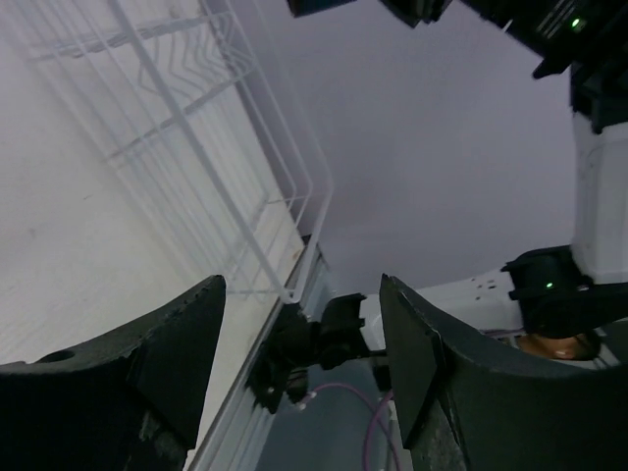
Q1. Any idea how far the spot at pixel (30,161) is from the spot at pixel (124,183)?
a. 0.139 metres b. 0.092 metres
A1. b

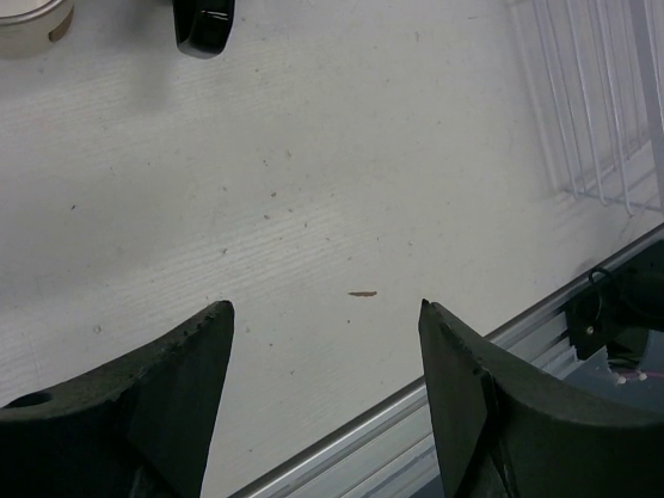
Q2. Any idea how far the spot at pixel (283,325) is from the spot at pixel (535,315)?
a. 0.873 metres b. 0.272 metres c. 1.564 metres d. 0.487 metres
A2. b

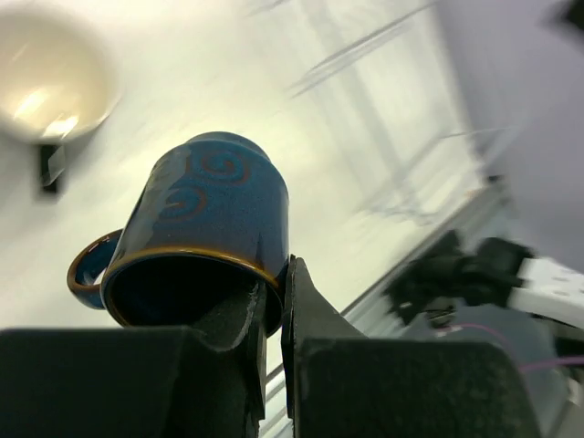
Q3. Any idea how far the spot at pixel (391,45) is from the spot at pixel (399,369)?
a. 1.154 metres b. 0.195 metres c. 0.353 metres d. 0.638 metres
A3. d

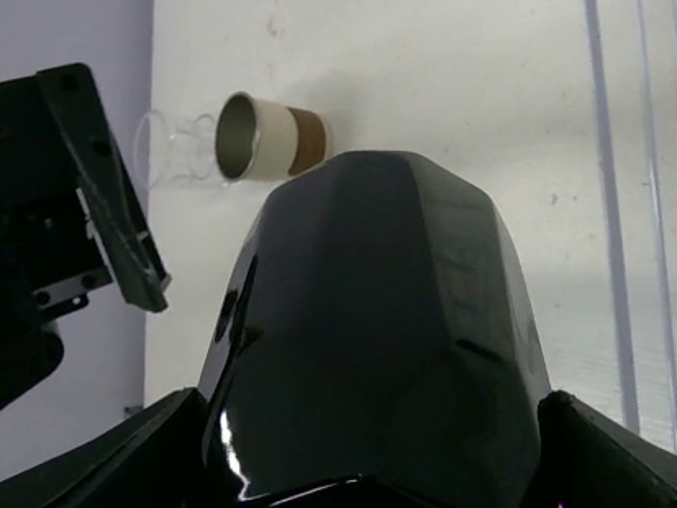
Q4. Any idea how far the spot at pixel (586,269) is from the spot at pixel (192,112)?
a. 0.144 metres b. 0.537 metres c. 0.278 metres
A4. b

